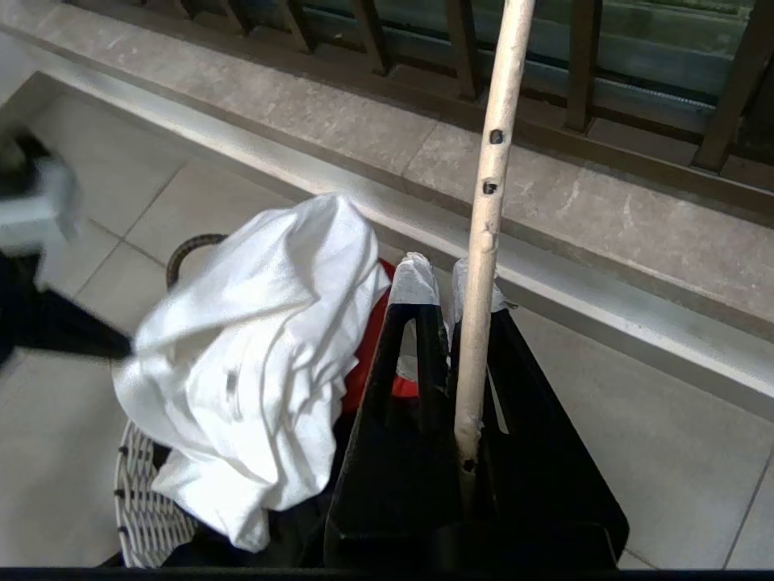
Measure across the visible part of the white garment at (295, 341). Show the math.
Real size ≈ 28.0 cm
Edges: (153, 484), (377, 260)
Size in pixels = √((377 − 153)² + (484 − 260)²) = 317 px
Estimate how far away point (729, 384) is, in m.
0.648
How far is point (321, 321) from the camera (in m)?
0.390
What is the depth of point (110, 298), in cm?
107.3
